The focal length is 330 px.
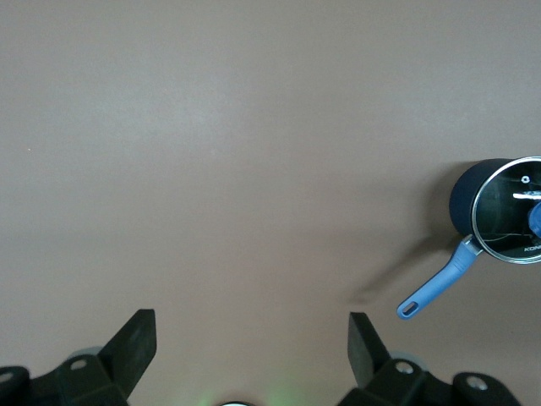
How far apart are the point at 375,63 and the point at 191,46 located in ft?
1.047

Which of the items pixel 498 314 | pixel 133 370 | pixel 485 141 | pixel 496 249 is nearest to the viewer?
pixel 133 370

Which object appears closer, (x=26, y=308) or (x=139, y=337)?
(x=139, y=337)

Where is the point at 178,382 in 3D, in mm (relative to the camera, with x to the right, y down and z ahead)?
(-194, 363, 670)

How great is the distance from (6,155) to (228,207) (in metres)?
0.427

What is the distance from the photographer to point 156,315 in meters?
0.647

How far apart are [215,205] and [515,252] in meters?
0.507

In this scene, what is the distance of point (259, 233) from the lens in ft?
2.013

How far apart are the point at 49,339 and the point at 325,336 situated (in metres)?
0.563

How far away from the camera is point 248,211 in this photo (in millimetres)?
607

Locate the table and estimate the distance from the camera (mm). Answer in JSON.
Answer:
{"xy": [253, 340], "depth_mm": 648}

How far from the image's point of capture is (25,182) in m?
0.613

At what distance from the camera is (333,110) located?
0.574 metres

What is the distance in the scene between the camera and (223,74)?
57.0 centimetres

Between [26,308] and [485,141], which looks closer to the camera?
[485,141]

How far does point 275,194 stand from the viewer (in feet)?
1.973

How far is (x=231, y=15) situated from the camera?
21.78 inches

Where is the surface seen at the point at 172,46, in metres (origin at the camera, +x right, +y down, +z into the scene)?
(-0.174, -0.279, 0.565)
